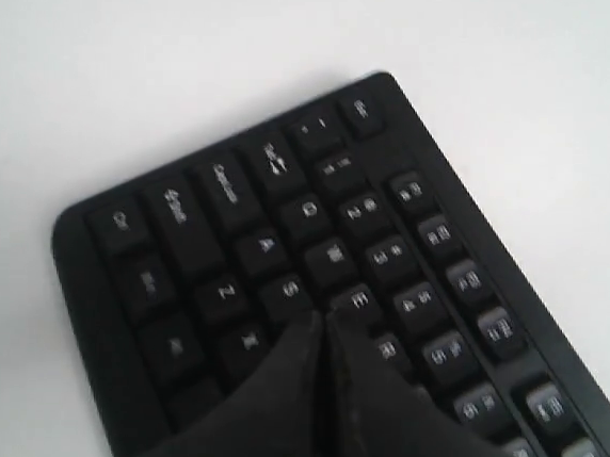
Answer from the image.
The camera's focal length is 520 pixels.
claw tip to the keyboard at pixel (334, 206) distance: 8 cm
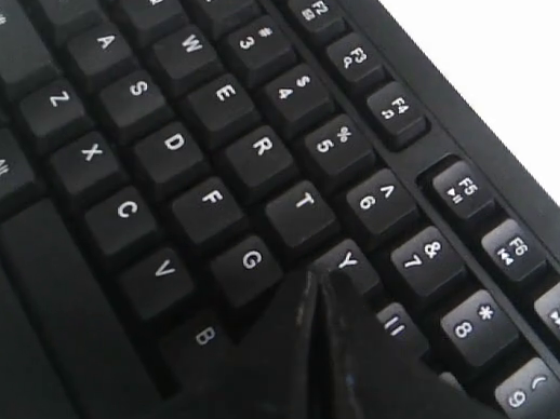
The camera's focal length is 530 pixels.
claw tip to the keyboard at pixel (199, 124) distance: 6 cm
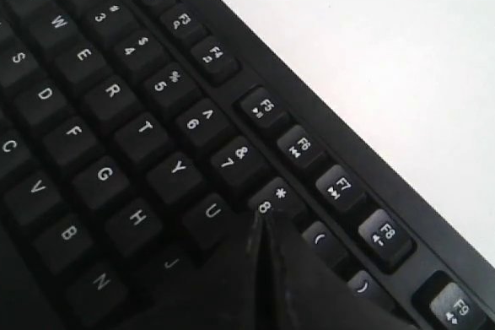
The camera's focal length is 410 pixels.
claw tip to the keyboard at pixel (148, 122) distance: 6 cm
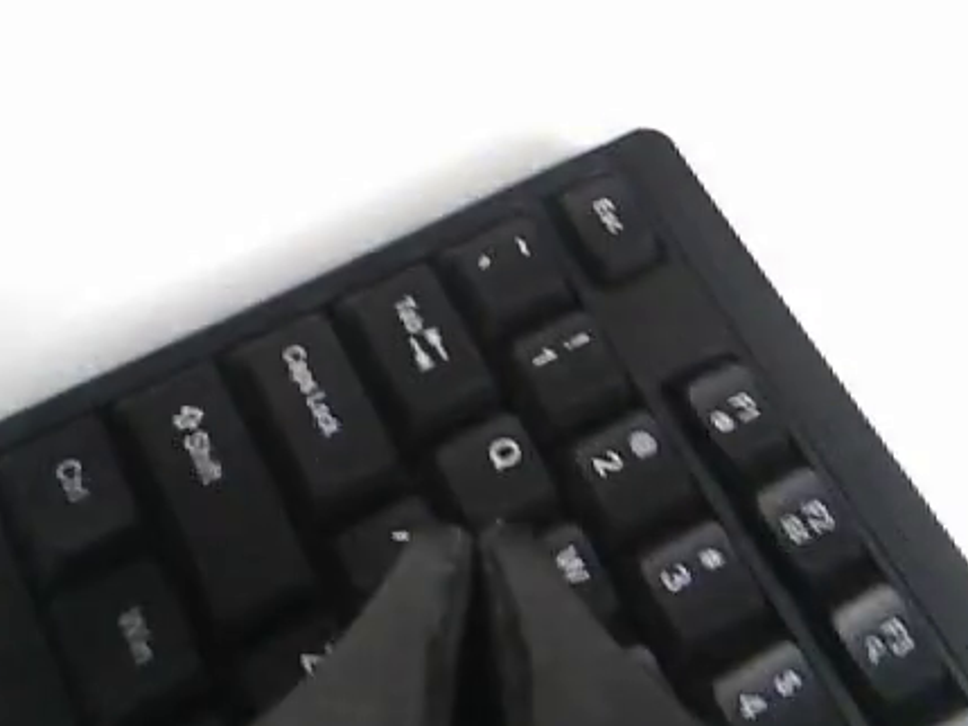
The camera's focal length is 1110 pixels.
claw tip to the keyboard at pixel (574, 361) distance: 6 cm
